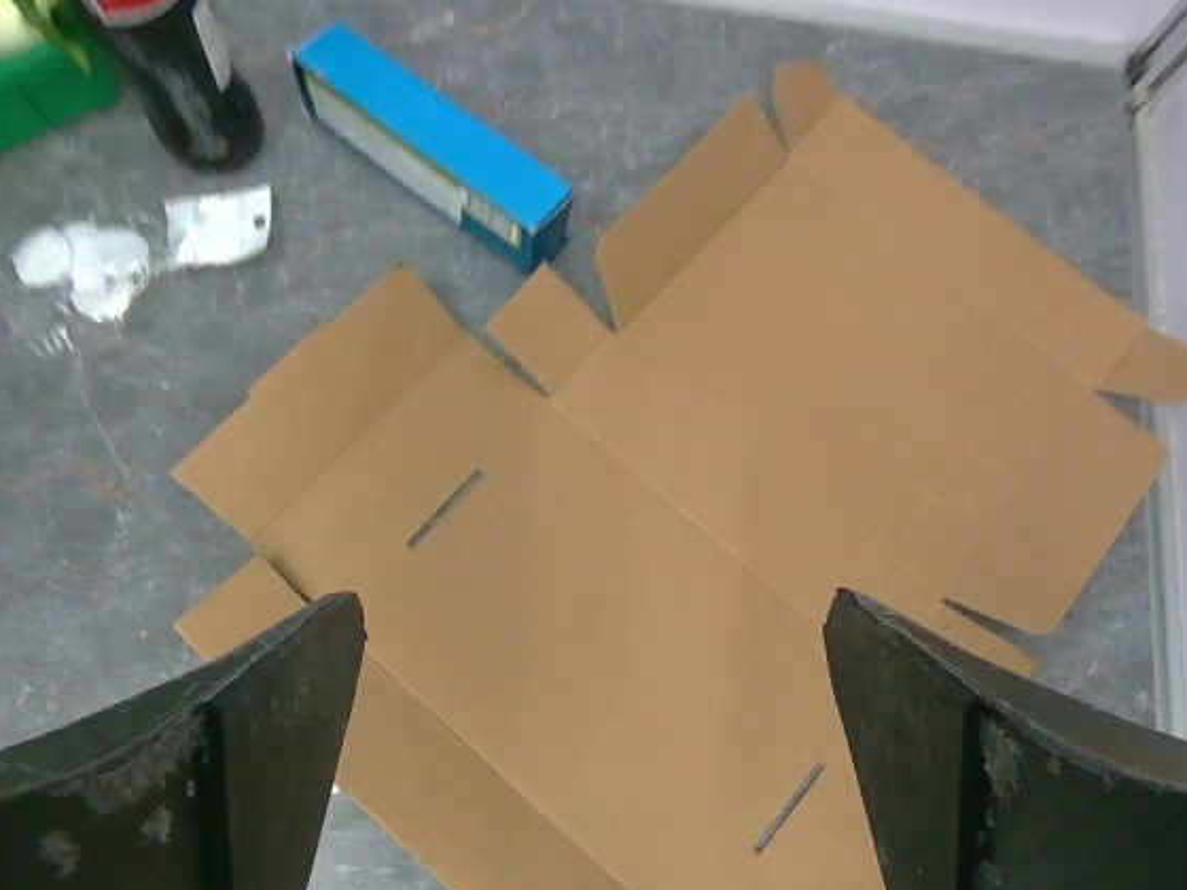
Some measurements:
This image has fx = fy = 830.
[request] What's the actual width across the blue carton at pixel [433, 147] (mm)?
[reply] 57 mm
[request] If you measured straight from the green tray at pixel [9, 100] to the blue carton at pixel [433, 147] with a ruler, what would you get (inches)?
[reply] 10.0 in
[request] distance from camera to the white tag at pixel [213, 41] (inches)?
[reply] 17.7 in
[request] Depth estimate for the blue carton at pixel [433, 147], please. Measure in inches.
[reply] 19.0 in
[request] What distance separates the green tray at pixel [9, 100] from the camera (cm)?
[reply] 48.6 cm
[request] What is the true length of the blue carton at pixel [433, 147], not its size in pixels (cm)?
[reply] 19.4 cm
